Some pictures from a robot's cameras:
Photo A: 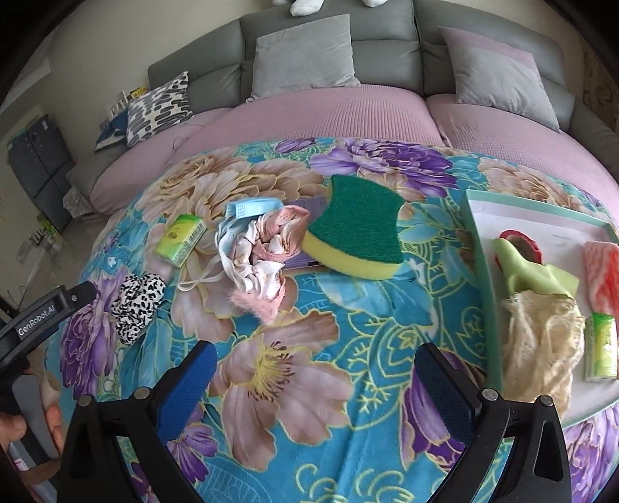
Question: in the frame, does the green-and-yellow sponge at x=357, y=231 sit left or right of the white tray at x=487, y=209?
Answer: Left.

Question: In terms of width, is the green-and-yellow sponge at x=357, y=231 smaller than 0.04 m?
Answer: No.

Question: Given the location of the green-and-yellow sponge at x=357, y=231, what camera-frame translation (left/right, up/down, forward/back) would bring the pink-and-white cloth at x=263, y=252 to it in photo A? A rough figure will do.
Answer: Right: 0.07 m; up: 0.01 m; back: 0.01 m.

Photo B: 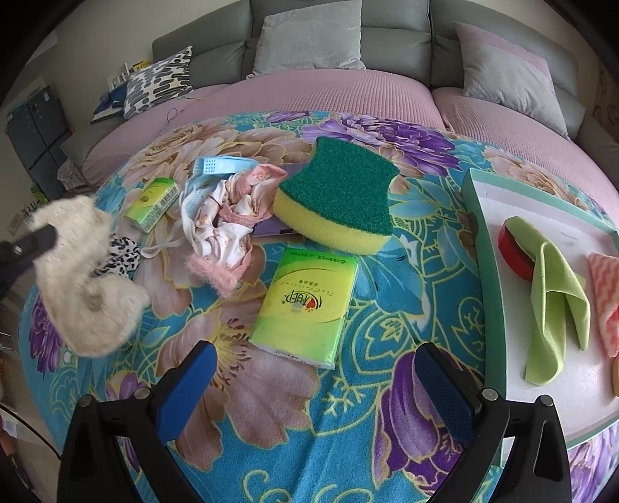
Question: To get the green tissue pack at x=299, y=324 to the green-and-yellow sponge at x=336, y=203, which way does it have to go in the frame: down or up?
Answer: Up.

